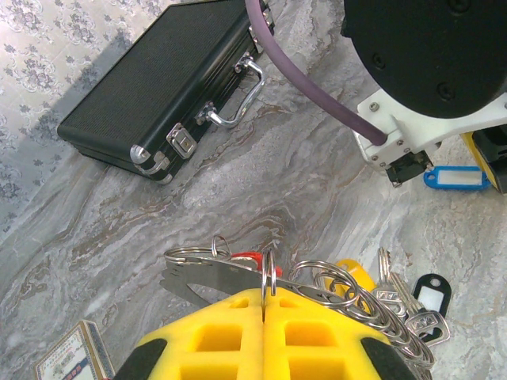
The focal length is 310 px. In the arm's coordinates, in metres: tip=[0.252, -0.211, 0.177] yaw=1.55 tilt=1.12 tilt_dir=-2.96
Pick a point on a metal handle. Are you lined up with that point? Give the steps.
Metal handle: pixel (245, 62)
Spot straight below the gripper: (350, 369)
Offset right in the picture ≈ -0.069 m
Offset up in the picture ≈ 0.354 m
Picture right, in the arm's axes = (cos(yaw), sin(yaw)) = (cos(1.55), sin(1.55)) = (0.021, 1.000)
Picture up, in the arm's axes = (-sin(yaw), cos(yaw)) = (-1.000, 0.021)
Move = offset right × picture right + offset up × picture up = -0.069 × (0.021, 1.000) + 0.354 × (-1.000, 0.021) = (-0.355, -0.062) m
New position = tip + move = (0.252, -0.211) + (-0.355, -0.062) = (-0.103, -0.273) m
Distance to move = √((-0.355)² + (-0.062)²) = 0.360 m
Lined up (within 0.02 m)? 0.360 ≥ 0.02, so no
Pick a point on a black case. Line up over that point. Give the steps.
Black case: pixel (138, 123)
Spot straight below the gripper: (350, 369)
Offset right in the picture ≈ -0.187 m
Offset up in the picture ≈ 0.249 m
Picture right, in the arm's axes = (cos(yaw), sin(yaw)) = (cos(1.55), sin(1.55)) = (0.021, 1.000)
Picture up, in the arm's axes = (-sin(yaw), cos(yaw)) = (-1.000, 0.021)
Move = offset right × picture right + offset up × picture up = -0.187 × (0.021, 1.000) + 0.249 × (-1.000, 0.021) = (-0.253, -0.182) m
New position = tip + move = (0.252, -0.211) + (-0.253, -0.182) = (-0.001, -0.393) m
Distance to move = √((-0.253)² + (-0.182)²) = 0.312 m
Already lined up (within 0.02 m)? 0.312 ≥ 0.02, so no
